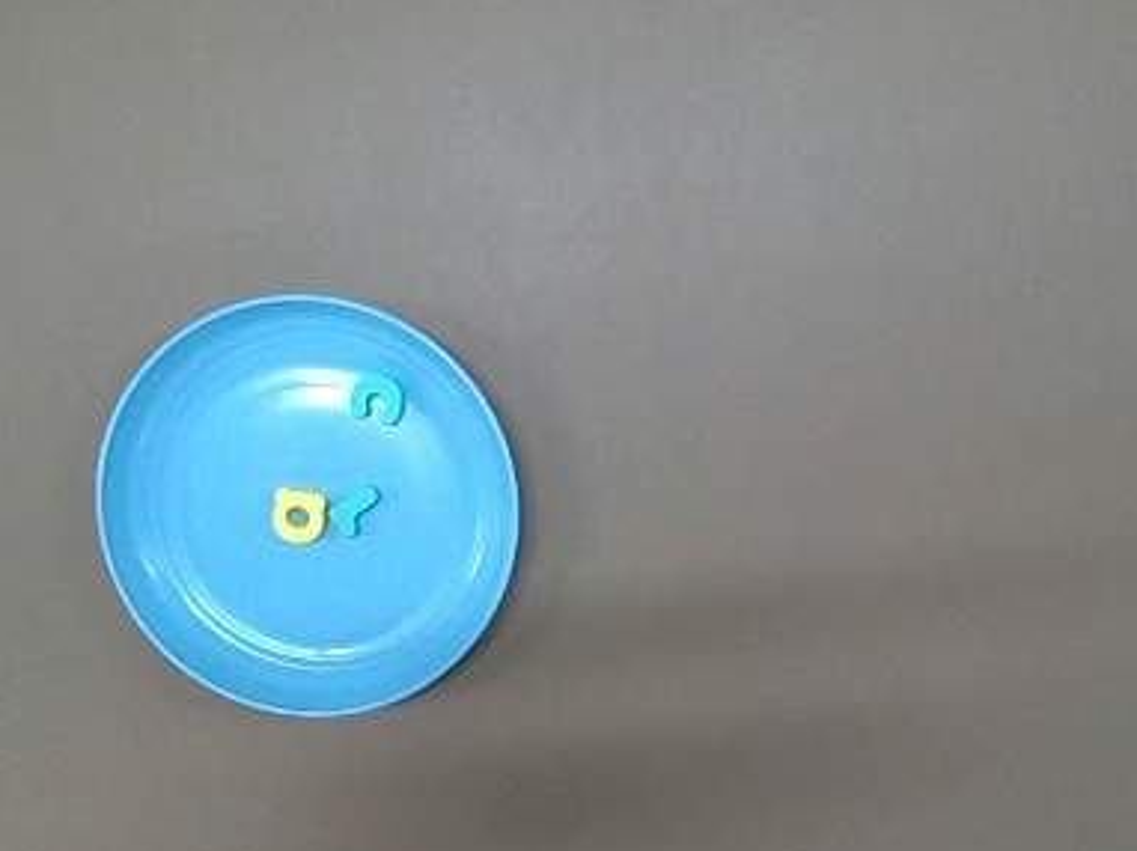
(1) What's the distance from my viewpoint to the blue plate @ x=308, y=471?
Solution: 54.9 cm
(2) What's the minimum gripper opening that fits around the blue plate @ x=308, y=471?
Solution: 19.7 cm
